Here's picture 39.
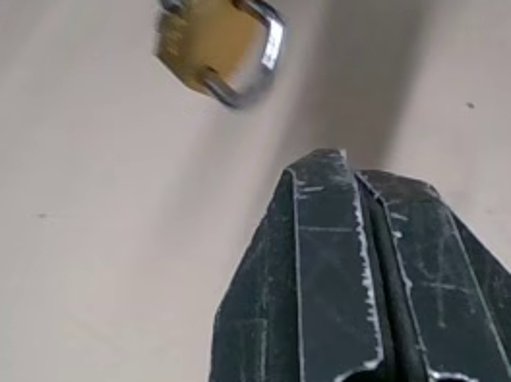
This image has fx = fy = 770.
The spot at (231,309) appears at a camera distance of 7 centimetres.
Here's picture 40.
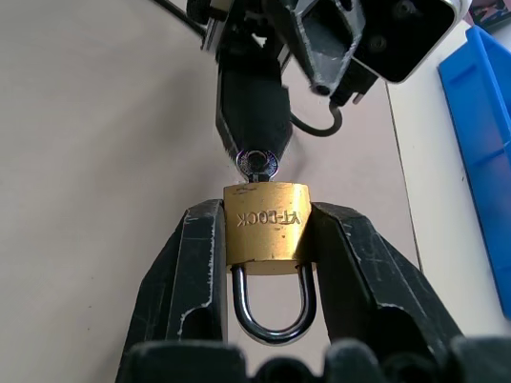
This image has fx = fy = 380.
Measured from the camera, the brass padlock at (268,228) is 9 centimetres away.
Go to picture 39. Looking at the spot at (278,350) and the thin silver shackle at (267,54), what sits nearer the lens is the spot at (278,350).
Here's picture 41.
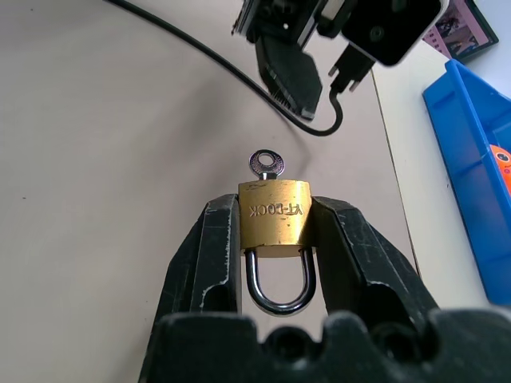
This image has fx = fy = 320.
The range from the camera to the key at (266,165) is 11 centimetres.
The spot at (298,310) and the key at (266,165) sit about 5 centimetres from each other.
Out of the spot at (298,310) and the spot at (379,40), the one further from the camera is the spot at (379,40).
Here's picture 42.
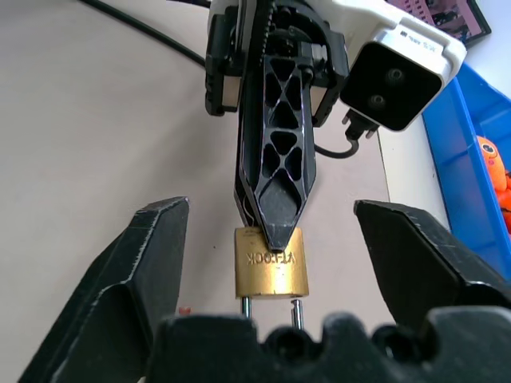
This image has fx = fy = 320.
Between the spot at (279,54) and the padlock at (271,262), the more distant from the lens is the spot at (279,54).
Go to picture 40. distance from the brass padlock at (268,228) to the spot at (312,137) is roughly 22 centimetres
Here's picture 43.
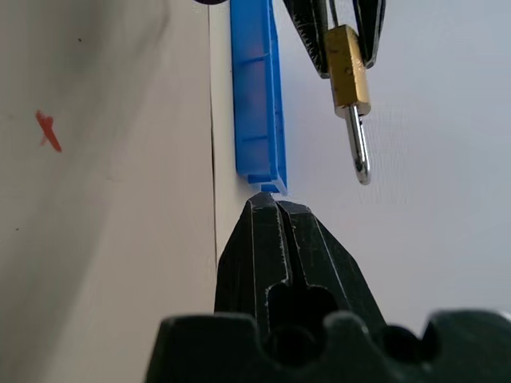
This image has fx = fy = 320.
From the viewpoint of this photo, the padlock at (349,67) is 10 centimetres away.
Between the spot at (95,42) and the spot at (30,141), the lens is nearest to the spot at (30,141).
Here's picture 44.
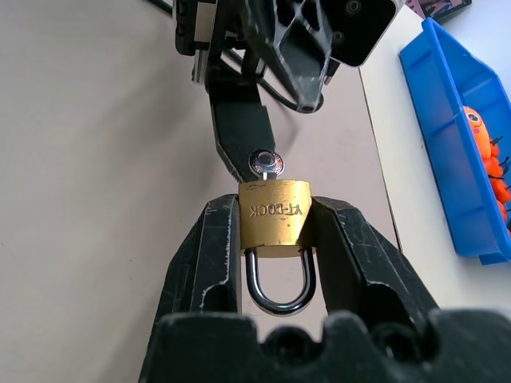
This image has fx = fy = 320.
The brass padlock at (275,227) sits 9 centimetres from the camera.
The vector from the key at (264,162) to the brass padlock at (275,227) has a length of 5 centimetres.
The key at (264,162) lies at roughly 14 centimetres from the camera.
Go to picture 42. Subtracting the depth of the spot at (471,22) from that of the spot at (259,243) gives -57 centimetres.
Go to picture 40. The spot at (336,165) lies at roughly 31 centimetres from the camera.
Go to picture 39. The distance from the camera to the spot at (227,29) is 15 centimetres.
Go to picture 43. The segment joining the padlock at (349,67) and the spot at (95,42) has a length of 12 centimetres.
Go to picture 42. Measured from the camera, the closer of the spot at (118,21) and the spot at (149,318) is the spot at (149,318).
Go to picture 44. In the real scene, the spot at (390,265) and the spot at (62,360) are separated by 15 centimetres, point to point.
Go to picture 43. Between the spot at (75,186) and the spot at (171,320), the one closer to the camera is the spot at (171,320).
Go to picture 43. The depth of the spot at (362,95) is 10 centimetres.
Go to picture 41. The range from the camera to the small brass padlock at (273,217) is 9 centimetres.
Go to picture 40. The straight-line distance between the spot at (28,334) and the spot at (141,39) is 19 centimetres.
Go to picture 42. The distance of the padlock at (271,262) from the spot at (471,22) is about 82 centimetres.
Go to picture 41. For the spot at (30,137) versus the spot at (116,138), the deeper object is the spot at (116,138).
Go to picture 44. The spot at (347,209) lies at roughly 8 centimetres from the camera.
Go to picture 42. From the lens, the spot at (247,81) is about 14 centimetres away.
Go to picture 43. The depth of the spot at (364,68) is 11 centimetres.
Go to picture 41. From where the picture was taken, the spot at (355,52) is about 21 centimetres away.
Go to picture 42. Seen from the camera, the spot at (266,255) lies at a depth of 11 centimetres.
